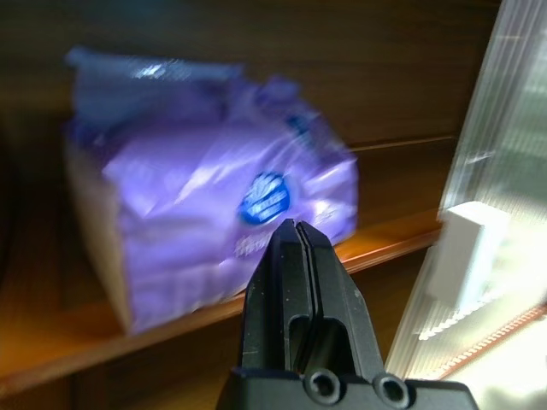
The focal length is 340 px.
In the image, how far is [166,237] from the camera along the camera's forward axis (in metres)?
0.119

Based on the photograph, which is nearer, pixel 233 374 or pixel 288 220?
pixel 233 374

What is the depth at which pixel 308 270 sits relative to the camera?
3.15 inches

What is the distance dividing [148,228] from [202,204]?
20 mm

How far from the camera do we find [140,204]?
10.8 centimetres

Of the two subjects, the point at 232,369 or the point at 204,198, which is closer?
the point at 232,369

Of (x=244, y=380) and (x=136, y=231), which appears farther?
(x=136, y=231)

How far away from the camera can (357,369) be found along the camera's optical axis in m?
0.064

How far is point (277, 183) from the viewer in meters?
0.153

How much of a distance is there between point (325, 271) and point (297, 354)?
0.77 inches

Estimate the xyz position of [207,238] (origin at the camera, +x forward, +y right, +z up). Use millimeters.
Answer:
(124, -24, -12)

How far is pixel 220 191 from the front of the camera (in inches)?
5.07

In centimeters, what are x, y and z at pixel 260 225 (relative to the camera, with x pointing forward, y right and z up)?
(13.6, -0.5, -0.8)

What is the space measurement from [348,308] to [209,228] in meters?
0.066

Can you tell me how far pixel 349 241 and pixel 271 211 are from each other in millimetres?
116

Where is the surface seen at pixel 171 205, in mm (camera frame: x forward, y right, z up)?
(113, -34, 0)

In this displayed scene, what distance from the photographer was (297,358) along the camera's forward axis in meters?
0.073

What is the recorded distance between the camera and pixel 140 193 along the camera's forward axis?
4.30 inches

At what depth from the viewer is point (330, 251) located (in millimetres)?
87

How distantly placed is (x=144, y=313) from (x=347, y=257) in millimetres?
136
